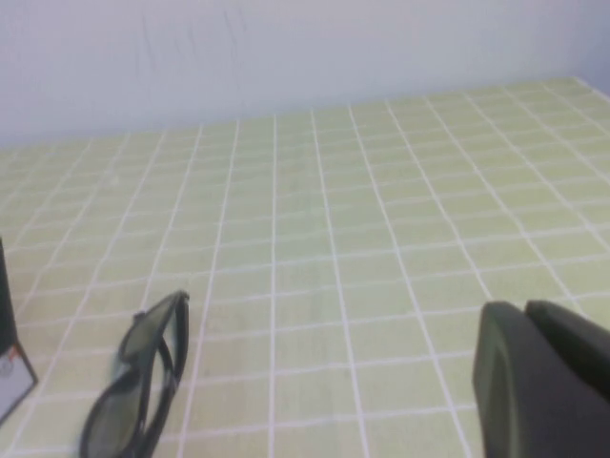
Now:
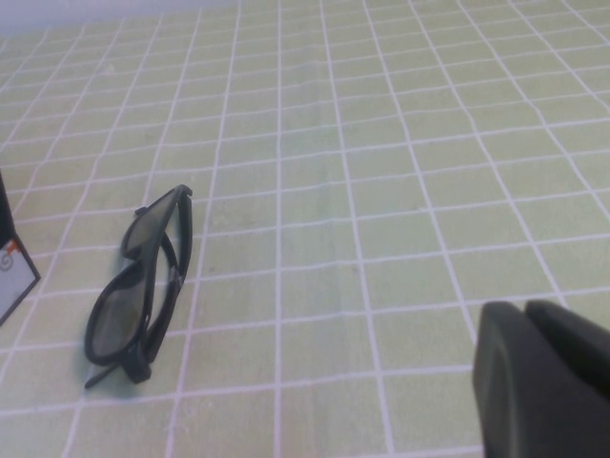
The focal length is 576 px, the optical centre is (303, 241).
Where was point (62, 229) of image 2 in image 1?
[61, 333]
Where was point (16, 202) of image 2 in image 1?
[18, 307]
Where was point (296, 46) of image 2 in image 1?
[291, 158]
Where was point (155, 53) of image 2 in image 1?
[158, 165]
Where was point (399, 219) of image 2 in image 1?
[389, 323]
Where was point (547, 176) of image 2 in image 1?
[528, 282]
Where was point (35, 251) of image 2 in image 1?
[35, 355]
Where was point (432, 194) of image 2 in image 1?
[419, 298]
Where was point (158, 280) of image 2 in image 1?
[154, 384]
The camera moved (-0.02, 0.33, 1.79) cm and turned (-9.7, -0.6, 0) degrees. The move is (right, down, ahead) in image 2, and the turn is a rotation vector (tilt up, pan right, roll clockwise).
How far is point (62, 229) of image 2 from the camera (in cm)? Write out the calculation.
In image 1: (61, 333)
Lens distortion: small
Without the rotation = (61, 333) rotated by (9.7, 0.6, 0) degrees = (71, 235)
Shift in x = 71 − 62 = 9 px, too small to triangulate
Depth by eye ≈ 41.3 cm
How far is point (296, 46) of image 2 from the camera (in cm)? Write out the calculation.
In image 1: (291, 158)
Lens distortion: small
Without the rotation = (291, 158) rotated by (9.7, 0.6, 0) degrees = (297, 55)
Shift in y = 55 − 46 = 9 px, too small to triangulate
Depth by eye ≈ 60.0 cm
